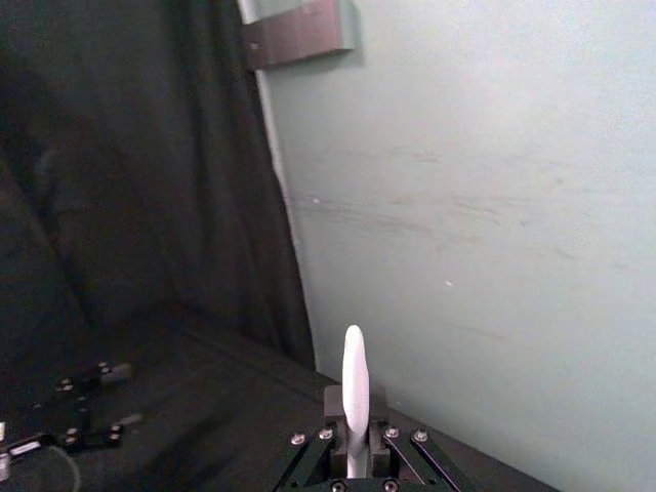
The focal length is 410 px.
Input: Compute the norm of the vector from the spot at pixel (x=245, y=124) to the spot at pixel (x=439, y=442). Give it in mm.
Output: 730 millimetres
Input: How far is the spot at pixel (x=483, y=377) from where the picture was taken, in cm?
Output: 80.3 centimetres
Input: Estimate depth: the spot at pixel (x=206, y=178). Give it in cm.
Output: 91.6 centimetres
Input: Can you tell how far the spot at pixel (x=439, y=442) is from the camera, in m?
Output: 0.485 metres
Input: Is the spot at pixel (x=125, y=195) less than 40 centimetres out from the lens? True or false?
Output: false
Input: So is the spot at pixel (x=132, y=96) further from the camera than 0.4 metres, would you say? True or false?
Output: true
